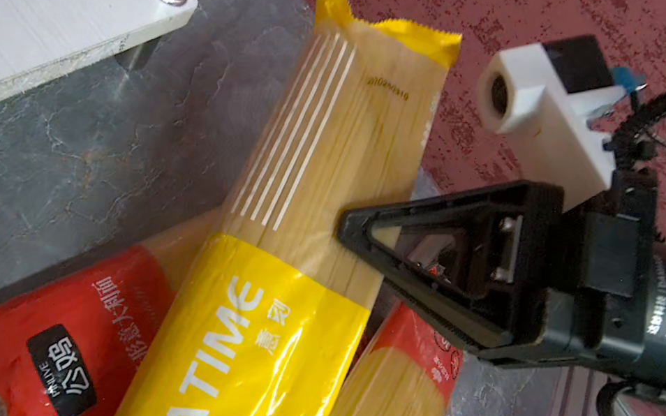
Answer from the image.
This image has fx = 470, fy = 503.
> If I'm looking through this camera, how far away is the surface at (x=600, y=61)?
10.3 in.
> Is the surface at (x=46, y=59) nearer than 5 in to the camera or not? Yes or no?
No.
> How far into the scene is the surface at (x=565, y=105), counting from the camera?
9.9 in.
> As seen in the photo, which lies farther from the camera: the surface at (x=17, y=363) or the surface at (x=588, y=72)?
The surface at (x=588, y=72).
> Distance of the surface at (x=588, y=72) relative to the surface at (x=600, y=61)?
0.3 in.
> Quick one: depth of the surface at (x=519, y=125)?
10.5 in.
